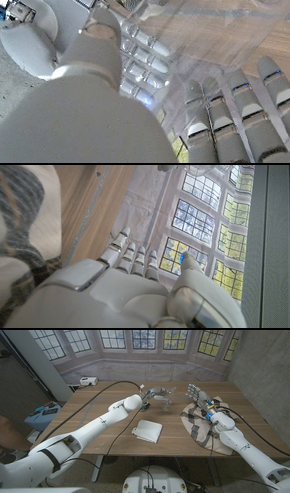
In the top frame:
please estimate depth for the spot at 7,16
Tell me briefly.

Looks like 31.2 centimetres.

Tell which is farther away: the spot at 16,67 or the spot at 19,31. Answer in a sentence.

The spot at 16,67 sits farther back.

Let me know the depth of the spot at 25,47. Answer in a sentence.

I'd estimate 31.6 centimetres.

What's the distance to the spot at 54,30 from the camera position? Tell me briefly.

Looks like 32.7 centimetres.

